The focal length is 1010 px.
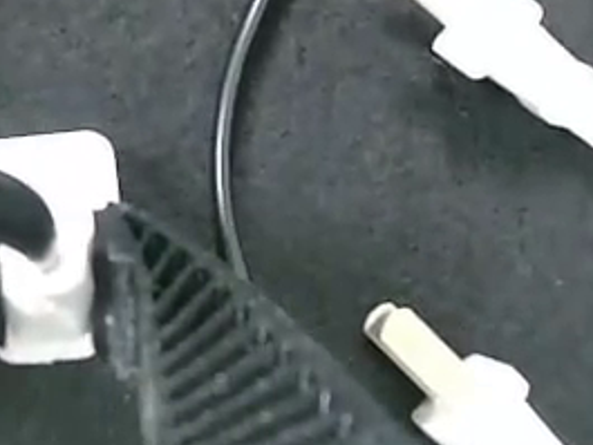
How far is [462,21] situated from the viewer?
15.8 cm

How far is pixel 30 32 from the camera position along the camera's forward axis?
6.48 inches

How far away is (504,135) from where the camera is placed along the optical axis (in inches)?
6.91

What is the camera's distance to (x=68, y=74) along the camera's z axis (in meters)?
0.17

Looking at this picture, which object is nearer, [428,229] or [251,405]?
[251,405]

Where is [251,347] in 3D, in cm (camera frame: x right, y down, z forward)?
(-0.5, 1.3, 10.6)

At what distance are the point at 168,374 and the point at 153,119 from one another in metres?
0.07

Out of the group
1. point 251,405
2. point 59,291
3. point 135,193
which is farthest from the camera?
point 135,193

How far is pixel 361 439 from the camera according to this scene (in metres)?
0.10

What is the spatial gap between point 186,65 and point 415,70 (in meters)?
0.04

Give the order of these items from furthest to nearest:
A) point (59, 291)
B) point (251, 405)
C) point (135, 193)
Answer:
1. point (135, 193)
2. point (59, 291)
3. point (251, 405)

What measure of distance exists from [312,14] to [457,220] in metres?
0.04

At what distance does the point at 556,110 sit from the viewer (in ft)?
0.54

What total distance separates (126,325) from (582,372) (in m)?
0.08

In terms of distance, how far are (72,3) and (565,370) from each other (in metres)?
0.10

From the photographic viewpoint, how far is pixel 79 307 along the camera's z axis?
0.417 ft

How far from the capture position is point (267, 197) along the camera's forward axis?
6.61 inches

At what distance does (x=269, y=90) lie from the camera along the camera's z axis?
17.0cm

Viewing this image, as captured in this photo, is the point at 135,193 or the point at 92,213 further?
the point at 135,193

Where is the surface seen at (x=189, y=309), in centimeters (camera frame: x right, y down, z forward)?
(-1.2, 0.9, 11.2)

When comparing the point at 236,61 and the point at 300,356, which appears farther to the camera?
the point at 236,61

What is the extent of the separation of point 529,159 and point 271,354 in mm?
85

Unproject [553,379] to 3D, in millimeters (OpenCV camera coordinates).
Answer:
(39, 24, 172)
